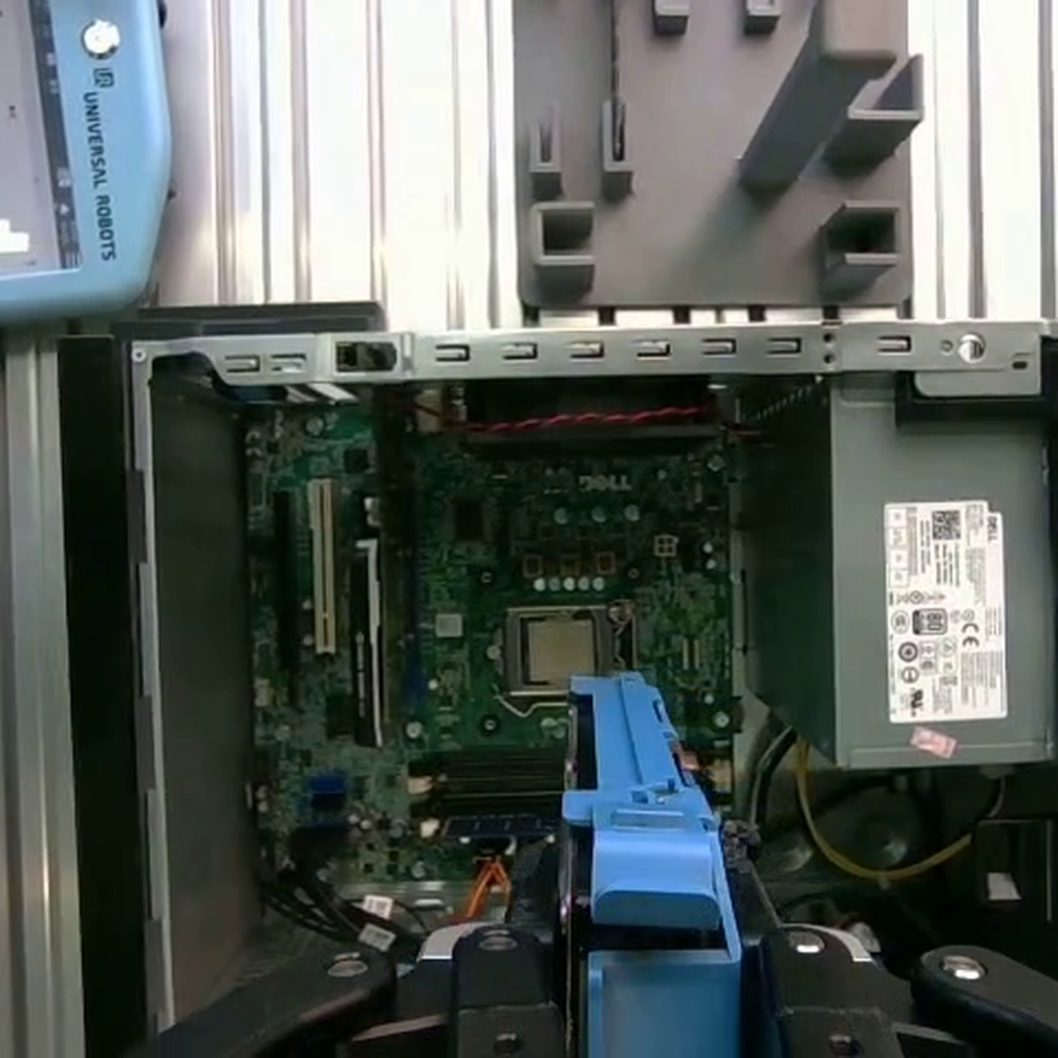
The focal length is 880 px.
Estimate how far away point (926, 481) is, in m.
0.306
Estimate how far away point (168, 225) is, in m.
0.448
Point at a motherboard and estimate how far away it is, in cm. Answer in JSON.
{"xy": [538, 571], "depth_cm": 43.6}
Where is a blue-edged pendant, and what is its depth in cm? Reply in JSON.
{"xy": [12, 157], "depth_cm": 41.5}
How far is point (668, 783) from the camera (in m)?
0.167
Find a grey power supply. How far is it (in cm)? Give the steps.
Position in the image: (913, 571)
Opposite edges: (895, 376), (909, 766)
Apparent span = sqrt((909 - 895)**2 + (766 - 376)**2) = 390 px
Real span ~ 13.7 cm
Depth = focal length * real span / apparent span = 880 * 13.7 / 390 = 30.9 cm
